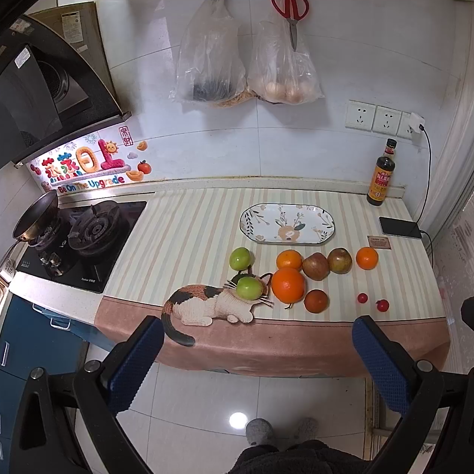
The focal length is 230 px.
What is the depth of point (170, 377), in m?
1.099
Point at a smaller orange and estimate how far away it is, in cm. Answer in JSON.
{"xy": [289, 257], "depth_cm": 56.6}
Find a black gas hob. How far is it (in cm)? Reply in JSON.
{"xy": [69, 252], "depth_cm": 67.9}
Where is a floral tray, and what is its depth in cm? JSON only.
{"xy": [264, 222], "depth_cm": 69.6}
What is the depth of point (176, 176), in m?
0.807
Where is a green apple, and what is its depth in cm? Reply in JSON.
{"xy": [250, 288], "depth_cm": 52.6}
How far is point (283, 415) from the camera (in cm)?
96.2
